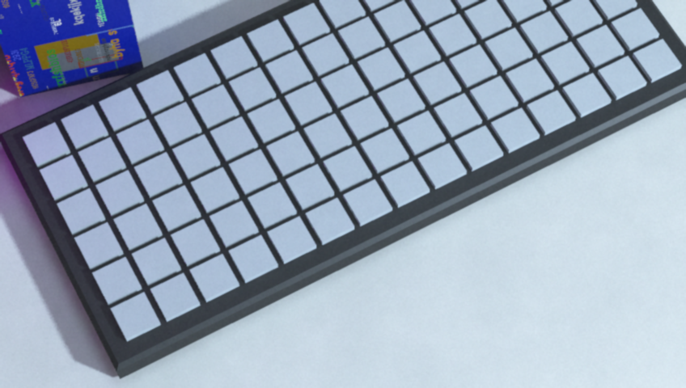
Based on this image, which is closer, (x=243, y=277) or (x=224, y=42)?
(x=243, y=277)

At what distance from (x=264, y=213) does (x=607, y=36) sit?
181mm

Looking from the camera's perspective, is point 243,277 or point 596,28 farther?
point 596,28

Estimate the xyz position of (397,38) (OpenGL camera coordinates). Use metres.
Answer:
(0.025, 0.073, -0.796)

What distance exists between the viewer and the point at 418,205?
759 millimetres

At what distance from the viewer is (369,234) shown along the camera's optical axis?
2.473 ft

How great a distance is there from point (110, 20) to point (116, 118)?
4.6 cm

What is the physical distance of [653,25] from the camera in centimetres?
79.8

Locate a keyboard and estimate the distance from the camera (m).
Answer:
(319,146), 0.770 m

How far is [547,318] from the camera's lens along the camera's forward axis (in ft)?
2.462

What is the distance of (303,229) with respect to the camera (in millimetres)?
752

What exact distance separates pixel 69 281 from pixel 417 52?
0.191m

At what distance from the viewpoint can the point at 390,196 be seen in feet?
2.499

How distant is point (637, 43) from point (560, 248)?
0.105 meters

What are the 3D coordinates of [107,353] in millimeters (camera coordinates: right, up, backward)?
(-101, -69, -733)

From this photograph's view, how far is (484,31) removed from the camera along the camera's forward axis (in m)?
0.795

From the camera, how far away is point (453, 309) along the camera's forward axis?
753mm
